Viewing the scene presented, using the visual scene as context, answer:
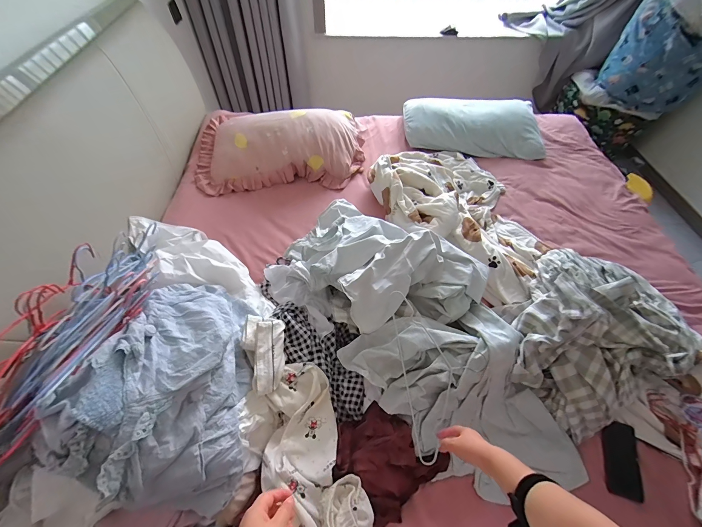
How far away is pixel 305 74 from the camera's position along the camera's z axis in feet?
6.949

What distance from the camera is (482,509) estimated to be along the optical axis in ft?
2.179

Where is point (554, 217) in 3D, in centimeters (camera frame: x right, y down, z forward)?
(84.5, -19.2, 123.4)

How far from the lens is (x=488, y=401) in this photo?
766mm

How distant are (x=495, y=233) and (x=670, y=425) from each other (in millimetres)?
703

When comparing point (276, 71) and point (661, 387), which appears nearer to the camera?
point (661, 387)

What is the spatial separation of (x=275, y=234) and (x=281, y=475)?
0.767 metres

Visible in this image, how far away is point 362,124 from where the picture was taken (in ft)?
5.155

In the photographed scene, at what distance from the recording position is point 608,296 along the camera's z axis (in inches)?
29.83

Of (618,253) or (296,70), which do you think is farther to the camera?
(296,70)

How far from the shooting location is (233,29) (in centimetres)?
185.5

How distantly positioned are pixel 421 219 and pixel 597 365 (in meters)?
0.621

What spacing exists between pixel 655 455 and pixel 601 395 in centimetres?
22.1

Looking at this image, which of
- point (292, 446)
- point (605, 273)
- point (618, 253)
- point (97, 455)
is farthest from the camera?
point (618, 253)

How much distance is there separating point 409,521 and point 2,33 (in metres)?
2.054

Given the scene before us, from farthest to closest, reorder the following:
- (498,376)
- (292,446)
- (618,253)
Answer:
(618,253) > (498,376) > (292,446)

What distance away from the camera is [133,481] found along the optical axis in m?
0.519

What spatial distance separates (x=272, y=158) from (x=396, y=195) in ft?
1.811

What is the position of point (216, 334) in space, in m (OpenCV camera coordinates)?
(-0.292, 0.155, 0.648)

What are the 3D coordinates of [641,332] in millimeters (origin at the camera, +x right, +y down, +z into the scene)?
(728, 174, 748)

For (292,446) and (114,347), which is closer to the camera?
(114,347)

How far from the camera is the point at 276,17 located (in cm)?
182.4

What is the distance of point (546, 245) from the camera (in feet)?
3.653
